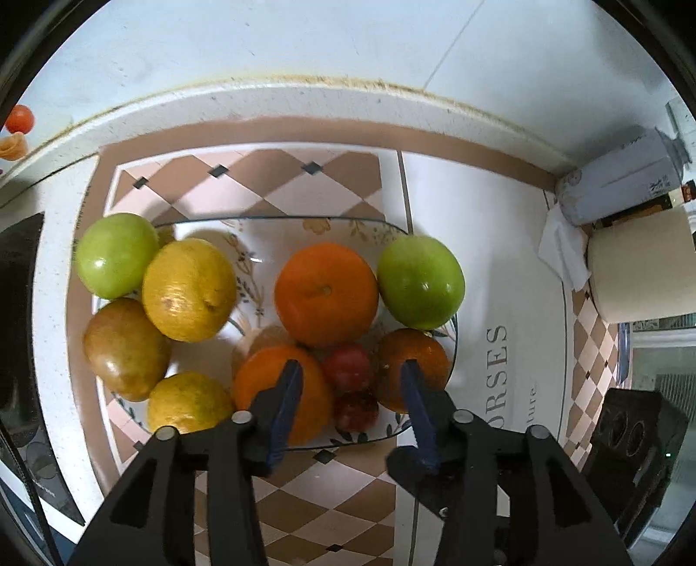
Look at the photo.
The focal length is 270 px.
**Which is narrower in reality: the small red tomato at (346, 368) or the green apple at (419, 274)?
A) the small red tomato B) the green apple**
A

**Please state how far the plate at (257, 246) has to travel left/right, up/down and forward/back, in directions relative to the camera, to get to the brown fruit at (124, 348).
A) left 6.2 cm; up 6.6 cm; back 7.2 cm B) left 6.2 cm; down 6.6 cm; back 7.2 cm C) right 6.2 cm; up 6.6 cm; back 7.2 cm D) right 6.2 cm; down 6.6 cm; back 7.2 cm**
B

**Could you check if the brown fruit at (124, 348) is to the left or right of the green apple in this image?
A) right B) left**
B

**Regarding the picture, is the small red tomato at (346, 368) down or up from the green apple?
A) up B) down**
B

